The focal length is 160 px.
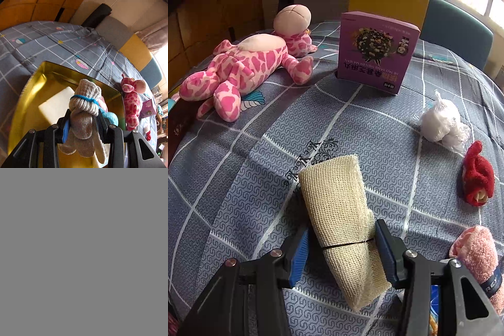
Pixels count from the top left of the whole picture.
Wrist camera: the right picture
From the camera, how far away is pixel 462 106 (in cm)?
23.7

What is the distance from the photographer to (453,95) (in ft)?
0.840

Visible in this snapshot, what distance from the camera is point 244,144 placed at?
153mm

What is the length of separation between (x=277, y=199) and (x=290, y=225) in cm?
2.4

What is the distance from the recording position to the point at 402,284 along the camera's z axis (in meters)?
0.057

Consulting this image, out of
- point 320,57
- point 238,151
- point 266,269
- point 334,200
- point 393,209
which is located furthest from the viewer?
point 320,57

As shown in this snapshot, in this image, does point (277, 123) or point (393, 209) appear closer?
point (393, 209)

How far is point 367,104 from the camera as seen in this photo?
199mm

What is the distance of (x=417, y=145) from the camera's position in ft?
0.559

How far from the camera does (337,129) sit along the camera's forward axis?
0.172 meters

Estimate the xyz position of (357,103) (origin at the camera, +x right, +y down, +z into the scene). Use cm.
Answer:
(2.7, -8.6, 19.8)

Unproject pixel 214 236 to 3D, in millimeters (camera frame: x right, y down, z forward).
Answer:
(-105, 55, 97)

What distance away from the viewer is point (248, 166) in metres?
0.128

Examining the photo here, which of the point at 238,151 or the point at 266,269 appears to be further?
the point at 238,151

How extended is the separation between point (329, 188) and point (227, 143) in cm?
13.8

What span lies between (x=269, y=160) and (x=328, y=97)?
11.6cm

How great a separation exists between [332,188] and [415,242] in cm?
8.6
